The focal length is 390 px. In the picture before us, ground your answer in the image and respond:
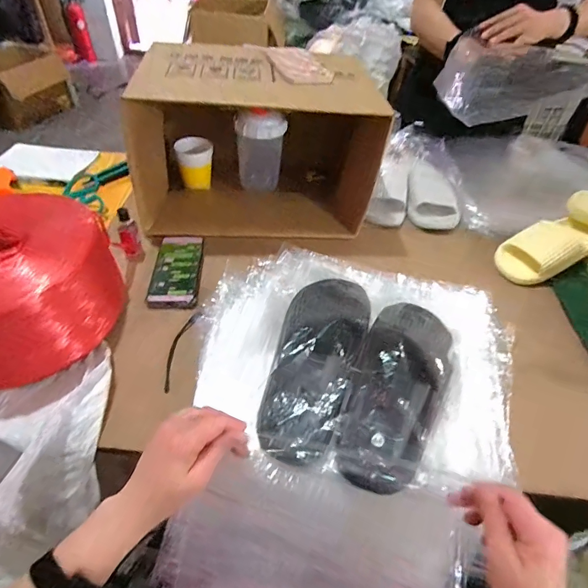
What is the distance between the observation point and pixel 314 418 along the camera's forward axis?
17.24 inches

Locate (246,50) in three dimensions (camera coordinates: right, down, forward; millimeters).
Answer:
(-90, -464, 745)

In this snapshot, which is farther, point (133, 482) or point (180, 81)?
point (180, 81)

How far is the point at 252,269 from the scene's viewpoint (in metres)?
0.624

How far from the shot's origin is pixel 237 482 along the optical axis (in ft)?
1.402

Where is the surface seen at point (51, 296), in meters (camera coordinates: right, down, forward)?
(-0.285, 0.003, 0.460)

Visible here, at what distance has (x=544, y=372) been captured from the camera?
58.5cm

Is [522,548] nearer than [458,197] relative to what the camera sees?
Yes

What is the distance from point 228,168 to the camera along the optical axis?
0.820 meters

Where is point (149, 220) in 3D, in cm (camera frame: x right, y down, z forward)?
(-26.8, -13.7, 72.6)

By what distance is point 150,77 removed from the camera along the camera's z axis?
23.82 inches

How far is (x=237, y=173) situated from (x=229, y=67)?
0.677ft

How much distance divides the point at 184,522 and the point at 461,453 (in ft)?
1.087

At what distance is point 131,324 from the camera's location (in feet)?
1.975

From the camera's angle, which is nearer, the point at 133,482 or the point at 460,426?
the point at 133,482

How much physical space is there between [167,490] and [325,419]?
0.575 feet

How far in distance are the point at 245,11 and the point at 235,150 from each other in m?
2.053

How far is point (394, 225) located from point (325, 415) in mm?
509

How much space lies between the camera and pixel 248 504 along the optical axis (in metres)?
0.428

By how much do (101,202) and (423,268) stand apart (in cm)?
63.9

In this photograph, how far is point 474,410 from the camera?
511mm

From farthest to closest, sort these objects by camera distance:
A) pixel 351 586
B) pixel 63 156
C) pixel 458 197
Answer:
1. pixel 63 156
2. pixel 458 197
3. pixel 351 586

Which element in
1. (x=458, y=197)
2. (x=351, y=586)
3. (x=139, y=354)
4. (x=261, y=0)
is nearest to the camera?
(x=351, y=586)
